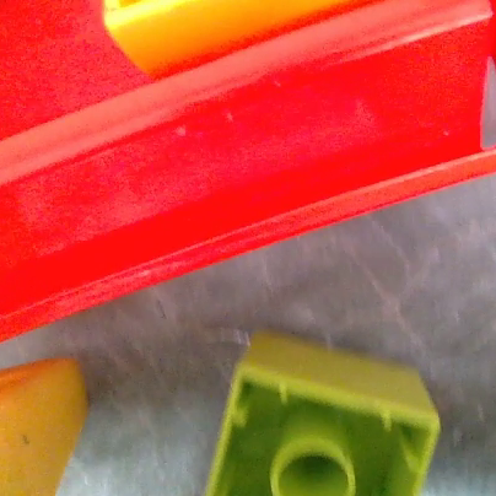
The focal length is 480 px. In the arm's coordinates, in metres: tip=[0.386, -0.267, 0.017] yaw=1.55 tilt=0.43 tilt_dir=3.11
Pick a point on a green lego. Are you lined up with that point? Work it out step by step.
Green lego: at (323, 421)
Going straight down, the gripper lands at: (310, 381)
Offset right in the image ≈ 0.002 m
Offset up in the image ≈ -0.003 m
Image right, in the arm's axes = (cos(yaw), sin(yaw)) = (cos(1.55), sin(1.55)) = (0.021, 1.000)
Image up, in the arm's axes = (-sin(yaw), cos(yaw)) = (-1.000, 0.021)
Move = offset right · image right + offset up · image up = 0.002 · (0.021, 1.000) + (-0.003) · (-1.000, 0.021) = (0.003, 0.002) m
Goal = tip + move = (0.386, -0.267) + (0.003, 0.002) = (0.389, -0.265) m
Distance to move = √(0.003² + 0.002²) = 0.004 m
Lined up (within 0.02 m)? 0.004 < 0.02, so yes
